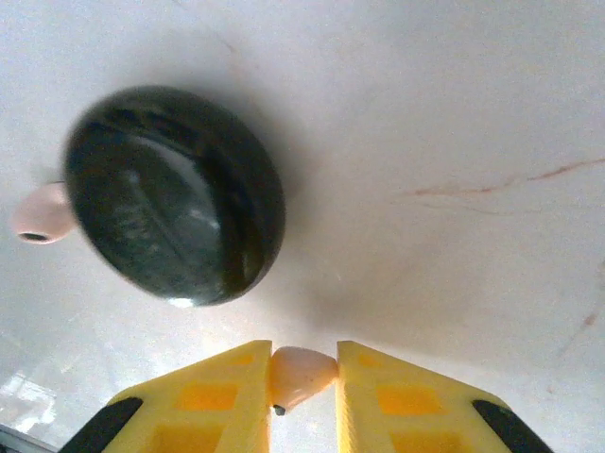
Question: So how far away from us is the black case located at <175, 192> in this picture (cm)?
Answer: Estimated at 6.6 cm.

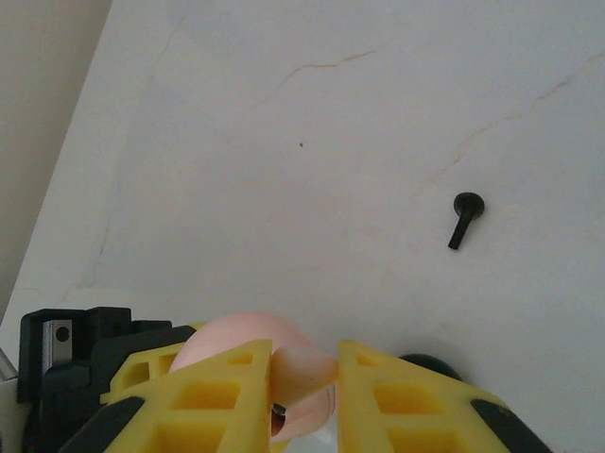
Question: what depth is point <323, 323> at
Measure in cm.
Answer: I'd say 24.5 cm.

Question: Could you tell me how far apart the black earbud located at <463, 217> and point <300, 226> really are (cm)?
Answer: Approximately 11.4 cm.

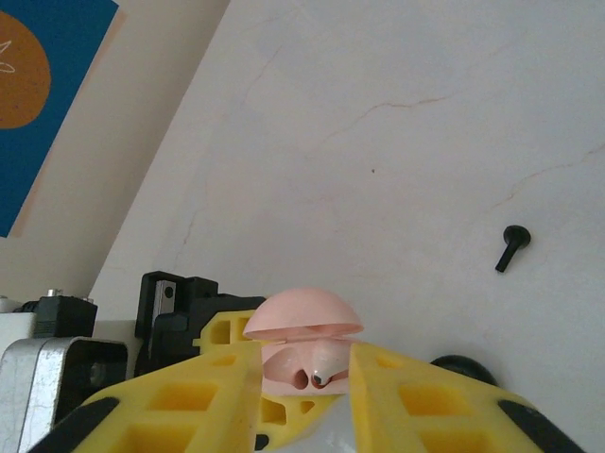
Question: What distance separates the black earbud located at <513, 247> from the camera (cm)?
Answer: About 23.5 cm from the camera.

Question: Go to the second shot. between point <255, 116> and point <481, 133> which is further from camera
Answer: It's point <255, 116>.

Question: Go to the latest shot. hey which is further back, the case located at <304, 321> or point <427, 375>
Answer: the case located at <304, 321>

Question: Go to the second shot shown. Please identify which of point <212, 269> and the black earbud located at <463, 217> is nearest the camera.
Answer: That would be the black earbud located at <463, 217>.

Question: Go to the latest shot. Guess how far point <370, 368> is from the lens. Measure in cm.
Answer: 7.5 cm.

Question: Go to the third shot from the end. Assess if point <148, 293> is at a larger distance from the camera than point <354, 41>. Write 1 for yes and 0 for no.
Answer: 1

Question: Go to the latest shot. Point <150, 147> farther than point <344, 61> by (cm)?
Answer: Roughly 28.6 cm.

